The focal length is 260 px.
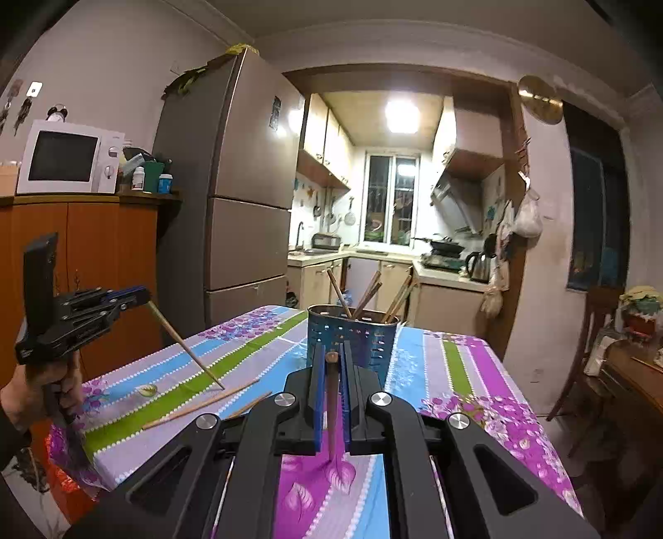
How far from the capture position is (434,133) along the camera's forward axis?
244.4 centimetres

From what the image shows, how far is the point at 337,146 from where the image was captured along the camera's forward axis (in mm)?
2576

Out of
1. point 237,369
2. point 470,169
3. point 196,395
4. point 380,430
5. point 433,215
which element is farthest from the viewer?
point 433,215

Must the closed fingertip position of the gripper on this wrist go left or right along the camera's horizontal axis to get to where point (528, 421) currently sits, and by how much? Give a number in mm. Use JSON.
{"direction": "right", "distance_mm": 346}

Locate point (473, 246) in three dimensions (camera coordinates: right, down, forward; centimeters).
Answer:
(131.2, -33.5, 207.3)

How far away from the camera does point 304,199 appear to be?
115.52 inches

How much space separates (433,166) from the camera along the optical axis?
110.92 inches

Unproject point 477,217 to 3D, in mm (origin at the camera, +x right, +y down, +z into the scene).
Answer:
(1278, -562, 1909)

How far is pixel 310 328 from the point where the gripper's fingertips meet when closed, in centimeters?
30.3

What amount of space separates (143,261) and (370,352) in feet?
2.976

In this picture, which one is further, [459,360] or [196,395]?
[459,360]

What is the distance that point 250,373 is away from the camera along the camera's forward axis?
0.451 meters

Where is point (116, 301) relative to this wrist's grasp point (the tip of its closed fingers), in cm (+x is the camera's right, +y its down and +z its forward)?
(-21.9, -1.7, 6.3)

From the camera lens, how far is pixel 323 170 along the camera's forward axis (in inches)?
96.74

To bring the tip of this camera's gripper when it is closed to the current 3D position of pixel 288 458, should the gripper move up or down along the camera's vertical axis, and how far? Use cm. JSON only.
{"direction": "down", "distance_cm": 18.1}

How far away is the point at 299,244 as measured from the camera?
108.89 inches

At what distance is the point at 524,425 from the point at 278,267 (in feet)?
3.989

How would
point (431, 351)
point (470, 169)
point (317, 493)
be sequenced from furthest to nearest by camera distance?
point (470, 169), point (431, 351), point (317, 493)

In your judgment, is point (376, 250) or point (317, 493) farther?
point (376, 250)

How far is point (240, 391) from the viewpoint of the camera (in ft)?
1.275

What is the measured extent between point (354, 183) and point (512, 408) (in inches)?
136.94

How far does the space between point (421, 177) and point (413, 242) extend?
0.943 metres

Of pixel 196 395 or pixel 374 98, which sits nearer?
pixel 196 395

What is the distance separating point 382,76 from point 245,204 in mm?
1221

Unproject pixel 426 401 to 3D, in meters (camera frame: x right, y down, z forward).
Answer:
(0.170, 0.210, 0.392)

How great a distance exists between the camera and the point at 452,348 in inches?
24.93

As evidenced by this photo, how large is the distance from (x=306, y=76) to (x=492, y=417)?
1.924m
